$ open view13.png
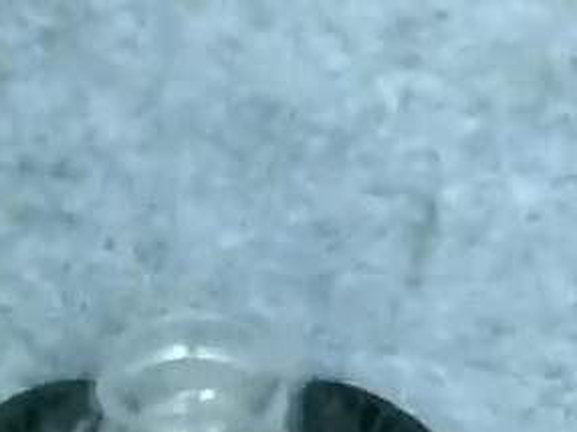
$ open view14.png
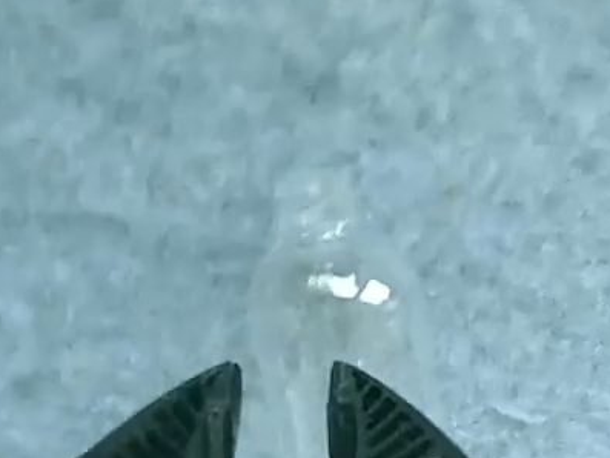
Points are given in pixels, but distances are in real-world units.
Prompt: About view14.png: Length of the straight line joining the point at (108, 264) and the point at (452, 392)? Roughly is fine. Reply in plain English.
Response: Straight line: 4 inches.

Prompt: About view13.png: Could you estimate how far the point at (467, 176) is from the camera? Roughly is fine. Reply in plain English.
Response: The point at (467, 176) sits about 4 inches away.

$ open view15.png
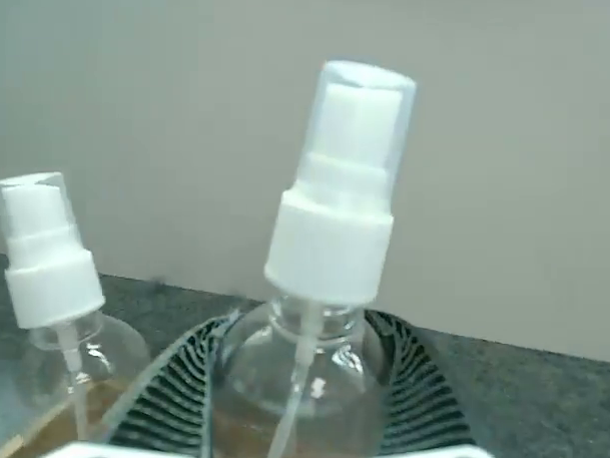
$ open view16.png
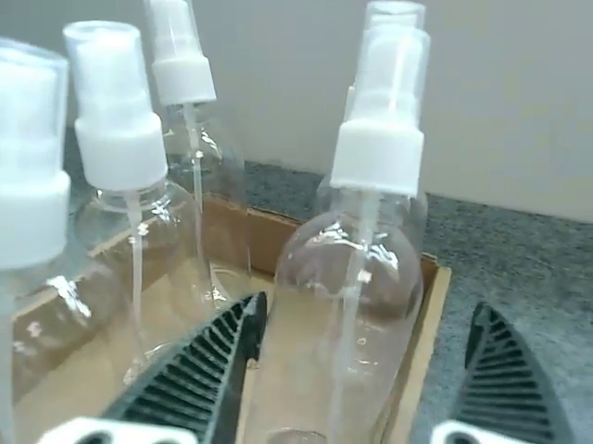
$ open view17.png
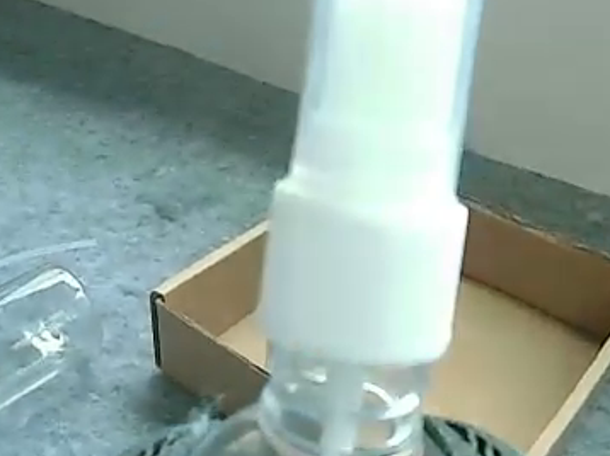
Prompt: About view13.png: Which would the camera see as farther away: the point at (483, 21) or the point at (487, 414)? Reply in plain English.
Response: It would be the point at (487, 414).

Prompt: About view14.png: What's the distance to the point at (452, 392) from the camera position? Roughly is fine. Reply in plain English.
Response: About 8 inches from the camera.

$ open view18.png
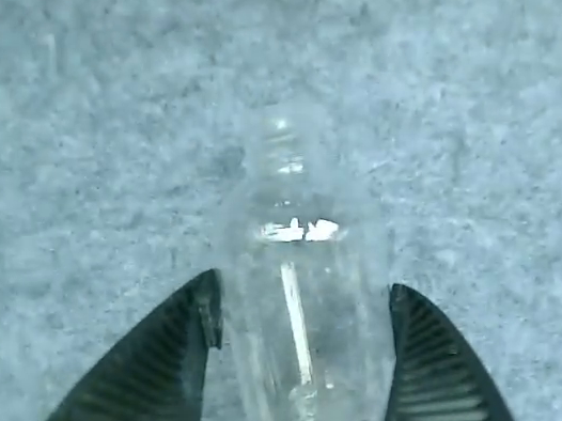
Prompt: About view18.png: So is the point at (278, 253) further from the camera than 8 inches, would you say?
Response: no

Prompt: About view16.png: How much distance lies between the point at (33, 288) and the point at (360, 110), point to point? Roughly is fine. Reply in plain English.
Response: ~4 inches

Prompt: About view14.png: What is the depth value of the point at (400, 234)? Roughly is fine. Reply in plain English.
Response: 7 inches.

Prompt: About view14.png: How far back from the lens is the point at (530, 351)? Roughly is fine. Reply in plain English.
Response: 8 inches or so.

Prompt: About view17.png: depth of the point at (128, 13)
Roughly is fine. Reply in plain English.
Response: Approximately 24 inches.

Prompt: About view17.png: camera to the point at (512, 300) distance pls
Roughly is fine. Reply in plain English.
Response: I'd estimate 15 inches.

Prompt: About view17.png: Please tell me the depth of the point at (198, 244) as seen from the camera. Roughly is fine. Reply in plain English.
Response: 16 inches or so.

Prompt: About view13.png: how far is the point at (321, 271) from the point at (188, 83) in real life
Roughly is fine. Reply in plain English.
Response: It comes to 1 inch.

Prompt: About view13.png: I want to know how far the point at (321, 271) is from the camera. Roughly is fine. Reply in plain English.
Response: Its depth is about 4 inches.

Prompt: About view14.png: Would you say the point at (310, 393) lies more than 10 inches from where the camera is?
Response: no

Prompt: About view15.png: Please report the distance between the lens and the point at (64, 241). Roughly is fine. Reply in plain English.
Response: I'd estimate 5 inches.

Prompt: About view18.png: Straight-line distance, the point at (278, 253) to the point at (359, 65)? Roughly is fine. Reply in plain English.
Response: Roughly 2 inches in a straight line.

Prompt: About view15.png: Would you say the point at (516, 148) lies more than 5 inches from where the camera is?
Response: yes

